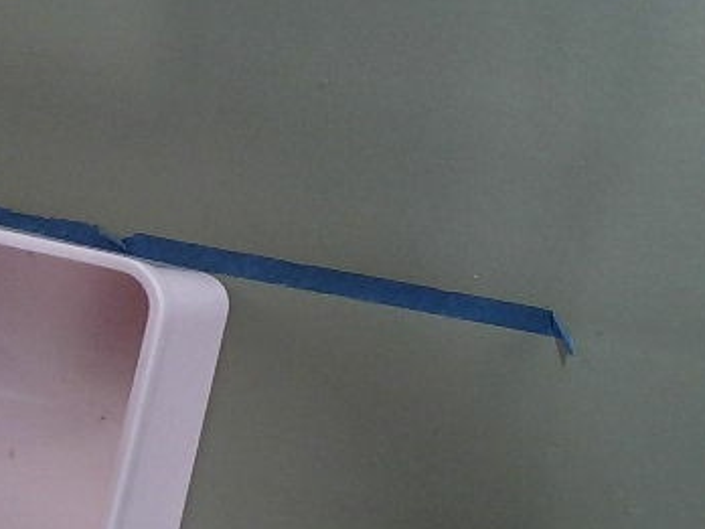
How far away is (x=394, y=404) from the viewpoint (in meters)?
0.37

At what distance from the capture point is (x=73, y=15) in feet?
1.27

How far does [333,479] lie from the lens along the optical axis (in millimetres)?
373

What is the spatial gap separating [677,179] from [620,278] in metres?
0.04

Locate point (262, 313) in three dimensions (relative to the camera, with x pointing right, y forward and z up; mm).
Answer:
(-35, 377, -19)

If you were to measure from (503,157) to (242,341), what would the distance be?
12.6 centimetres

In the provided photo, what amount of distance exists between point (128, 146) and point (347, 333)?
0.378 ft

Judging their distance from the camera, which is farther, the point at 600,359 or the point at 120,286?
the point at 120,286

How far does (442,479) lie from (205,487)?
94mm

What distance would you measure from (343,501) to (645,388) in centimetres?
12.6

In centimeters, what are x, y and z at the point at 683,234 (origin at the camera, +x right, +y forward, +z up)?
(12.7, 35.0, 1.2)

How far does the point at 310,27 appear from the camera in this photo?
1.223 feet

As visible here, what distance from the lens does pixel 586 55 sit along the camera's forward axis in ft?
1.17

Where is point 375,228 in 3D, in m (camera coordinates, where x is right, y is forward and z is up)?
(0.009, 0.369, 0.014)

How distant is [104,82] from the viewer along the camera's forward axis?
386mm

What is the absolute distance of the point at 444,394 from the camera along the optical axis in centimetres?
36.6

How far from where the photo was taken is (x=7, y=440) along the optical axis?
39.2 centimetres

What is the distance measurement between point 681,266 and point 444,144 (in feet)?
0.34

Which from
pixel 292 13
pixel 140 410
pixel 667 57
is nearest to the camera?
pixel 140 410

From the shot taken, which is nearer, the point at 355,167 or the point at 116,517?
the point at 116,517

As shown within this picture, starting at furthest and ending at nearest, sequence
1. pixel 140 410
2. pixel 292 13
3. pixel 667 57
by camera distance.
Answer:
pixel 292 13, pixel 667 57, pixel 140 410

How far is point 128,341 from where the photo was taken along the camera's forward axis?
38.3 cm

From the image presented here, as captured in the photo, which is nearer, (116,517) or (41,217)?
(116,517)
